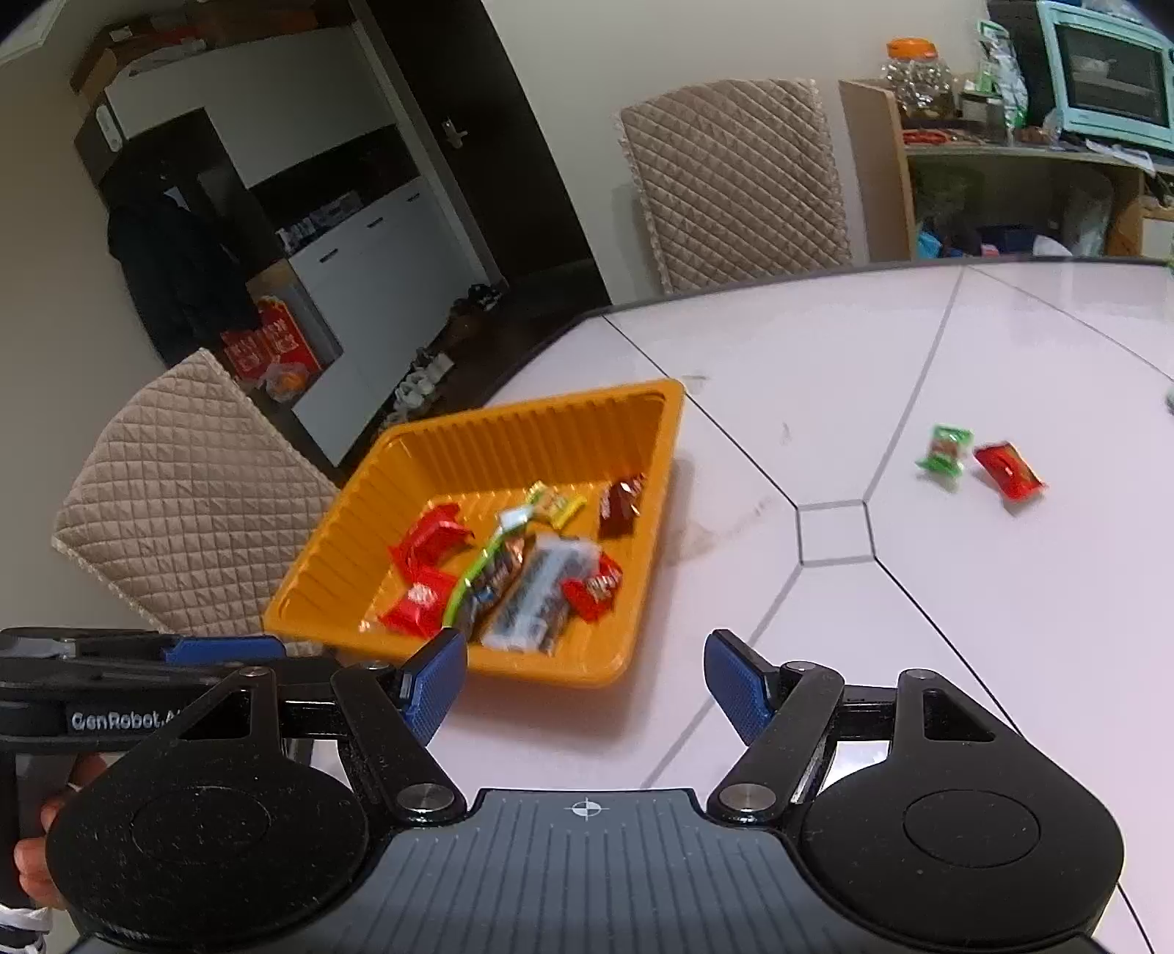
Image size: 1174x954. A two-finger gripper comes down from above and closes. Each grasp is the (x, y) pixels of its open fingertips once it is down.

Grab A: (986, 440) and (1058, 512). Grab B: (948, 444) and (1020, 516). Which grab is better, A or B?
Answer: A

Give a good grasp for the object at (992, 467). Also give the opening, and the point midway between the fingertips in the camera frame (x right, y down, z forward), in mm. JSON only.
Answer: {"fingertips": [[971, 493], [1035, 463]], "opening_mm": 60, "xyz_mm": [267, -19, 276]}

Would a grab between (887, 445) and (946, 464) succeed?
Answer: No

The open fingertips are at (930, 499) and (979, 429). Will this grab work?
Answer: Yes

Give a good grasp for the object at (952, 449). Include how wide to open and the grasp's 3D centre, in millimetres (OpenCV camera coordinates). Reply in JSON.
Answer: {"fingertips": [[940, 497], [951, 423]], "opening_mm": 74, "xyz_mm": [239, -33, 307]}

